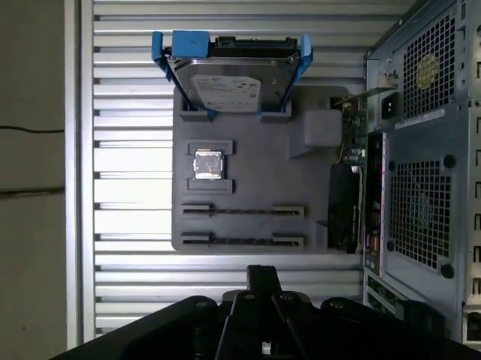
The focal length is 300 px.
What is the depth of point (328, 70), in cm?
37.0
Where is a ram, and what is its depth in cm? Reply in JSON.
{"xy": [243, 211], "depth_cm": 36.1}
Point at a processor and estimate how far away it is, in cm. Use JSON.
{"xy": [207, 165], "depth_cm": 35.1}
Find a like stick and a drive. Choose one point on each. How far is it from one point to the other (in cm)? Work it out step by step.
Like stick: pixel (243, 241), depth: about 36.0 cm
Drive: pixel (228, 82), depth: about 25.6 cm
Gap across the image: about 15.8 cm
Depth gap = 36.0 - 25.6 = 10.4 cm
Straight-line distance = sqrt(gap across the image^2 + depth gap^2) = sqrt(15.8^2 + 10.4^2) = 18.9 cm
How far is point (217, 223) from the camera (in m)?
0.362
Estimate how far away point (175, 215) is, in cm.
36.3
